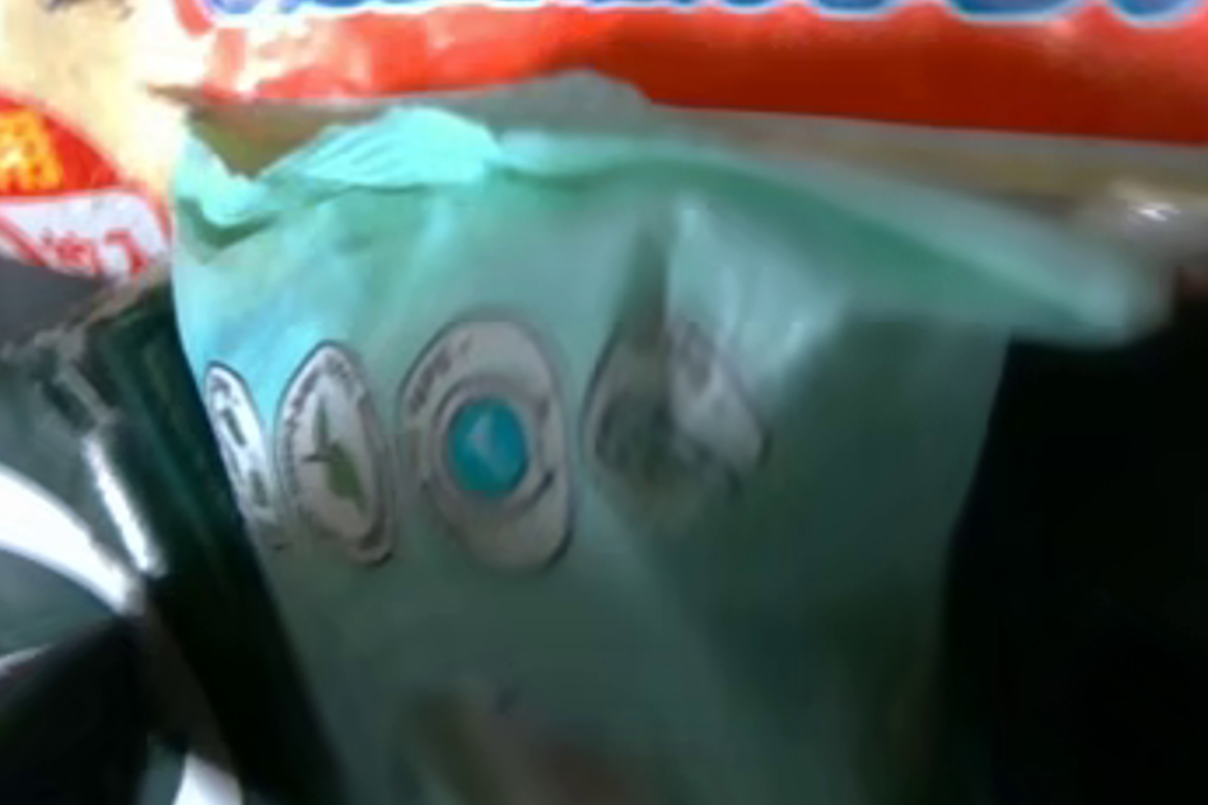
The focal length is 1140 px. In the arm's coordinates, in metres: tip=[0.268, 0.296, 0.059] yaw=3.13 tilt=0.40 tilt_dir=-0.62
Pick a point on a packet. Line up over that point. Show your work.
Packet: pixel (600, 351)
Where the gripper would land: (591, 684)
Offset right in the image ≈ 0.009 m
Offset up in the image ≈ 0.037 m
Image right, in the arm's axes = (cos(yaw), sin(yaw)) = (cos(3.13), sin(3.13)) = (-1.000, 0.012)
Image up, in the arm's axes = (-sin(yaw), cos(yaw)) = (-0.012, -1.000)
Move = offset right · image right + offset up · image up = 0.009 · (-1.000, 0.012) + 0.037 · (-0.012, -1.000) = (-0.009, -0.037) m
Target = tip + move = (0.268, 0.296) + (-0.009, -0.037) = (0.259, 0.259) m
Distance to move = √((-0.009)² + (-0.037)²) = 0.038 m
Lined up already (within 0.02 m)? 0.038 ≥ 0.02, so no
